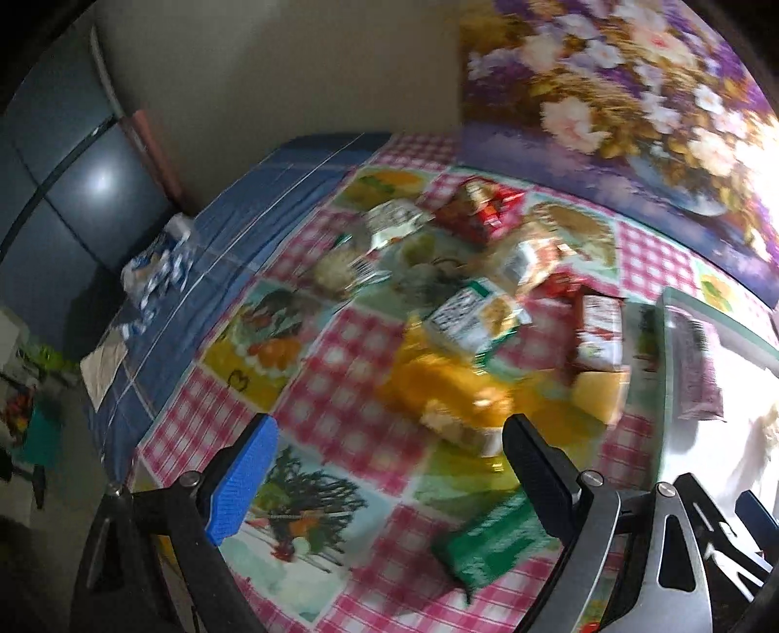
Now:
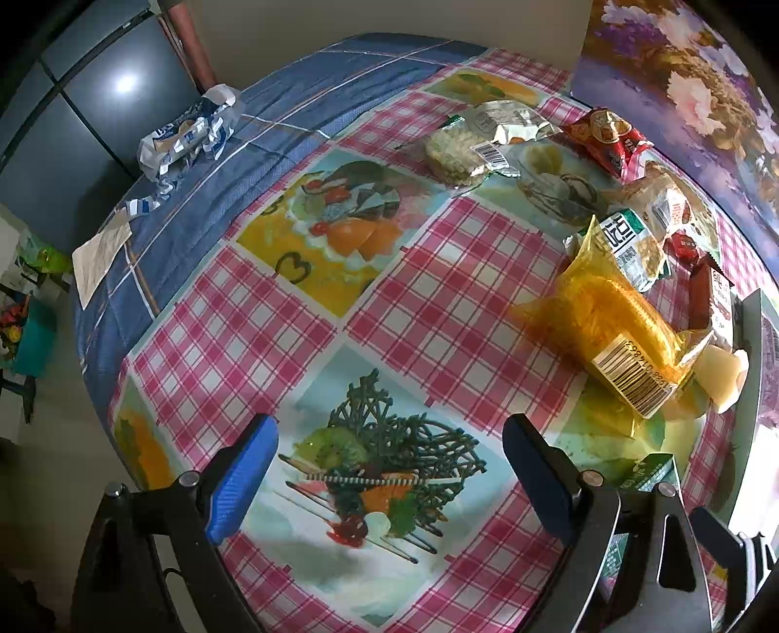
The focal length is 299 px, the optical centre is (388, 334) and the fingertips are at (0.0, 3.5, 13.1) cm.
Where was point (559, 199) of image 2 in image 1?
[426, 285]
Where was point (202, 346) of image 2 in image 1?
[188, 437]
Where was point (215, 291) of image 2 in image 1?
[193, 399]
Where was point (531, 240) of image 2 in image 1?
[395, 332]
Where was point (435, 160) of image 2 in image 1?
[321, 285]
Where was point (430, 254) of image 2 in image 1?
[320, 360]
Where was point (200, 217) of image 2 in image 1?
[176, 342]
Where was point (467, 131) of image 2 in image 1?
[347, 249]
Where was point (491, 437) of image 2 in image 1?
[366, 482]
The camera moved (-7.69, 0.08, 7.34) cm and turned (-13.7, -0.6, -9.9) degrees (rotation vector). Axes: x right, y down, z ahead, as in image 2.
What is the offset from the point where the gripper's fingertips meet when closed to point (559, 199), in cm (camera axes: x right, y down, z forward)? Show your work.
In image 1: (426, 285)
Lens distortion: too large to triangulate
Depth by eye ≈ 17.8 cm
Right of the camera ≈ 12.6 cm
Down from the camera ≈ -10.0 cm
From the fingertips = (right, down, depth) - fingertips = (12.6, -10.0, 17.8) - (0.0, 3.5, 13.1) = (12.6, -13.5, 4.7) cm
Between the fingers? no
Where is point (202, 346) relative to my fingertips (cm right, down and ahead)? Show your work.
In image 1: (188, 437)
Lens distortion: too large to triangulate
Depth by eye ≈ 17.1 cm
Right of the camera ≈ -12.3 cm
Down from the camera ≈ 0.8 cm
From the fingertips = (right, down, depth) - fingertips = (-12.3, 0.8, 17.1) - (0.0, 3.5, 13.1) = (-12.3, -2.7, 4.0) cm
Between the fingers? no
